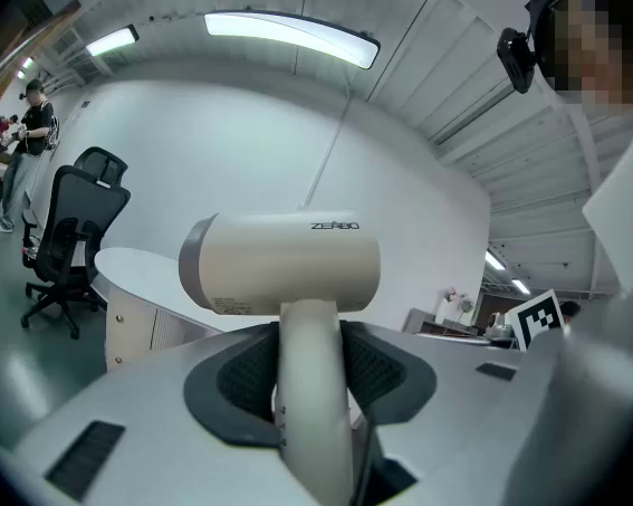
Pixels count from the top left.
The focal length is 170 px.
depth from camera for the spot at (214, 121) From the lens, the spot at (214, 121) is about 0.918 metres away.
From the viewpoint of this shot, is the spot at (415, 263) under 0.67 metres away? Write 1 for yes and 0 for no. 0
Checking: how far is the spot at (159, 238) from my camera right now? The distance from the camera to the spot at (159, 238) is 0.852 metres.
Not the pixel distance, the real one: how far is the spot at (387, 255) from the spot at (428, 279)? The distance from the spot at (387, 255) to the spot at (428, 279) is 0.447 metres.
the depth at the spot at (391, 302)? The spot at (391, 302) is at a depth of 1.158 metres.
From the camera, how far is the spot at (323, 118)? The spot at (323, 118) has a depth from the camera of 1.078 metres.
the depth at the spot at (387, 255)? The photo places the spot at (387, 255) at a depth of 1.156 metres.
